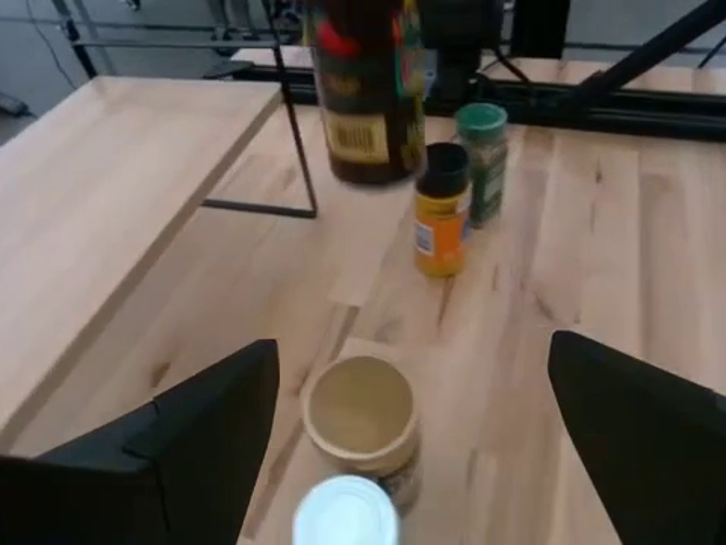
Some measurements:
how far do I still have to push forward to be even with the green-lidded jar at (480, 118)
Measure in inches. 13.6
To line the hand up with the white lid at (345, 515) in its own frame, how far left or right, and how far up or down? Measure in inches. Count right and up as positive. (-0.8, -4.4)
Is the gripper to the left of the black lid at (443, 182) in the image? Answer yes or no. yes
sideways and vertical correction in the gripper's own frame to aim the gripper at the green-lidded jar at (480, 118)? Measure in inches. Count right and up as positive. (3.3, 1.6)
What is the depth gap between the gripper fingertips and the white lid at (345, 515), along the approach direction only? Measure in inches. 2.6
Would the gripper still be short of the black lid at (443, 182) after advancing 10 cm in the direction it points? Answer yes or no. yes
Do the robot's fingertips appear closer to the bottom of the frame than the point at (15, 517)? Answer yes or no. no
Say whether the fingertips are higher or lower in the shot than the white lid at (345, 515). higher
